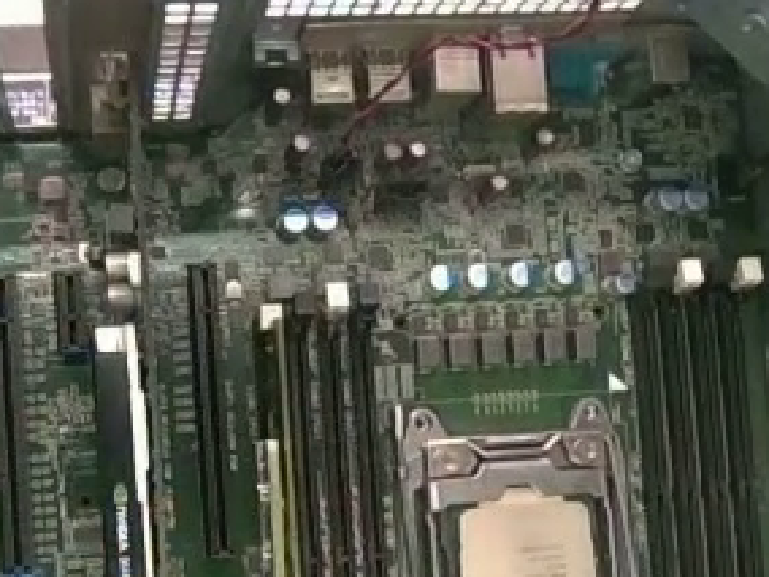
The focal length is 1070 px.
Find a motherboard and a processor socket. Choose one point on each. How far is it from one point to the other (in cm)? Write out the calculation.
Motherboard: at (209, 461), depth ~ 32.5 cm
Processor socket: at (521, 570), depth ~ 33.5 cm
Offset in the image plane ~ 10.3 cm
Depth offset = 33.5 - 32.5 = 1.0 cm
Straight-line distance = sqrt(offset in the image plane**2 + depth offset**2) = sqrt(10.3**2 + 1.0**2) = 10.3 cm
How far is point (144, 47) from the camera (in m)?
0.265
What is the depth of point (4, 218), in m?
0.331
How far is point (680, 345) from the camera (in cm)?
34.9
